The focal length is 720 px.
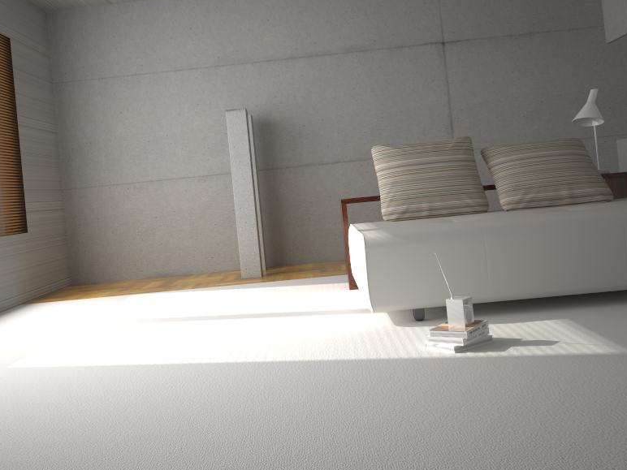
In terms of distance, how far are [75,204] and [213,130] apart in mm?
1776

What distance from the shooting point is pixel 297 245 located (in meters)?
8.08

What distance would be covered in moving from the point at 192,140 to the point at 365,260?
443 cm

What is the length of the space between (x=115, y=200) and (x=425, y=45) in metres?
3.91

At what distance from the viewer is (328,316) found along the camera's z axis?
15.1 feet

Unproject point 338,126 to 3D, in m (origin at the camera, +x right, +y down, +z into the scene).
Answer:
(0.28, -1.22, 8.00)

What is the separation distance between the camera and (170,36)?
7936 millimetres

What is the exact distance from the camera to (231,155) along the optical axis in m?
7.07

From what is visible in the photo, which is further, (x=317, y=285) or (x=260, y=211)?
(x=260, y=211)

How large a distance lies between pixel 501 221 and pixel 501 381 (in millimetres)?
1601

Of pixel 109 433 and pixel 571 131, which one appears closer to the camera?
pixel 109 433

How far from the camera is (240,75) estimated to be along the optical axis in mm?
7961

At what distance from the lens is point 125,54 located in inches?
313

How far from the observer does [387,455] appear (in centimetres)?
219

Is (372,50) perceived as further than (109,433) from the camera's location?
Yes

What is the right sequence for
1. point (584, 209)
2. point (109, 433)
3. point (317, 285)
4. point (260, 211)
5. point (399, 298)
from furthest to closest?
point (260, 211) > point (317, 285) > point (584, 209) > point (399, 298) > point (109, 433)

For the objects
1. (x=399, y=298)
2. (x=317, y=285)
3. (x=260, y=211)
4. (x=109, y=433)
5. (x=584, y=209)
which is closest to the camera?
(x=109, y=433)

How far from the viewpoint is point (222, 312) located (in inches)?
204

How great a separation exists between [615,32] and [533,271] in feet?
12.6

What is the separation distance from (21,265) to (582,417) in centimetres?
573

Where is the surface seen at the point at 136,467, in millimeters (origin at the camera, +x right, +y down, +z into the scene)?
(-550, 722, 2268)

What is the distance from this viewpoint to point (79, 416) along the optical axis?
2.89 meters

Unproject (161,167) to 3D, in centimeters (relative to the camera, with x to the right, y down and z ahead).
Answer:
(-172, -76, 803)
